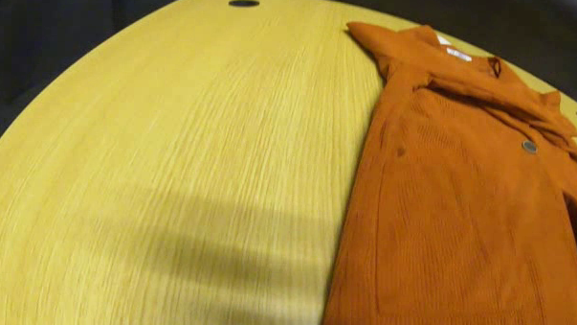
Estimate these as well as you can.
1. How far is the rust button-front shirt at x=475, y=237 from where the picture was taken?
The rust button-front shirt at x=475, y=237 sits about 18.0 centimeters away.
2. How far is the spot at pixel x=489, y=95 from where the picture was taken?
The spot at pixel x=489, y=95 sits about 31.5 centimeters away.
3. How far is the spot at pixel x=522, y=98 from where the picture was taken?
The spot at pixel x=522, y=98 sits about 33.8 centimeters away.
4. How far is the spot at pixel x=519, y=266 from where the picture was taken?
The spot at pixel x=519, y=266 sits about 16.4 centimeters away.
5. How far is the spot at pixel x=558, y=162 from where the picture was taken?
The spot at pixel x=558, y=162 sits about 28.5 centimeters away.
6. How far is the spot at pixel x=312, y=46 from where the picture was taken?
The spot at pixel x=312, y=46 sits about 36.8 centimeters away.
